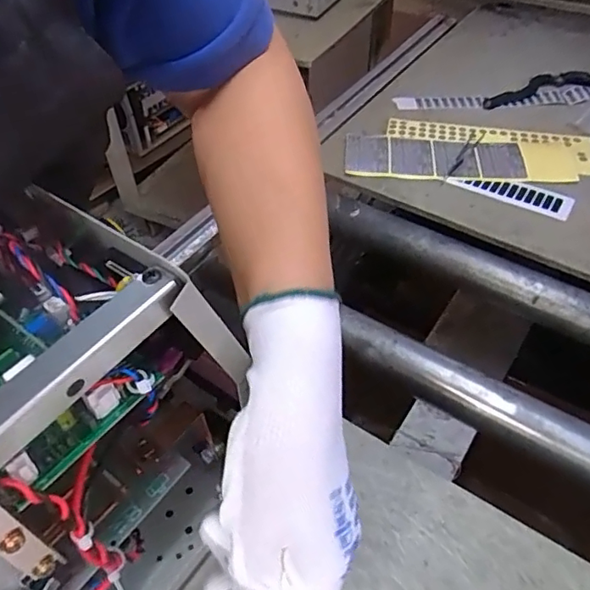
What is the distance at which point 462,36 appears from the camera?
3.406 feet

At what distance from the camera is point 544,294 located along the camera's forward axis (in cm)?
54.8

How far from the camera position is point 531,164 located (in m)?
0.663

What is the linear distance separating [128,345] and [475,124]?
0.650 metres

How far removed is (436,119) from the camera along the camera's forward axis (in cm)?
73.7

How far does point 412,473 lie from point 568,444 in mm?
141

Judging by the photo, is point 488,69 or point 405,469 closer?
point 405,469

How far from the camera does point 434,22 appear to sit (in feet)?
3.121

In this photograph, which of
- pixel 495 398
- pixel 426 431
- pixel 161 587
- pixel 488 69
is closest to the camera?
pixel 161 587

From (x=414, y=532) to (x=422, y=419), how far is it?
1.084 ft

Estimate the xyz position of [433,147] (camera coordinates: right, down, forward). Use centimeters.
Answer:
(17.7, -18.7, 68.9)

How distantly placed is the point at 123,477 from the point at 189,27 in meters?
0.246

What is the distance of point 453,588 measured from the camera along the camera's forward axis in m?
0.360

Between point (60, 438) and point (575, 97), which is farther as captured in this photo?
point (575, 97)

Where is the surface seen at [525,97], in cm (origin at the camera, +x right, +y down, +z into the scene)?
(32.6, -28.0, 76.5)

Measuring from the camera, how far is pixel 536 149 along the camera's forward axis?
68.5 centimetres

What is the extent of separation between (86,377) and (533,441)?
38.3 cm

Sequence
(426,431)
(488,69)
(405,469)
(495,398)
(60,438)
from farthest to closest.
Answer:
(488,69) > (426,431) > (495,398) > (405,469) > (60,438)

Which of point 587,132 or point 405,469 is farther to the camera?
point 587,132

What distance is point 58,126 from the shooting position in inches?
9.41

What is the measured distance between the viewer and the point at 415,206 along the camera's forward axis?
0.631m

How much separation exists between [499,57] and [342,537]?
3.289ft

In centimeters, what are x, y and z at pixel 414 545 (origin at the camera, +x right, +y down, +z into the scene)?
(8.4, 17.6, 37.9)
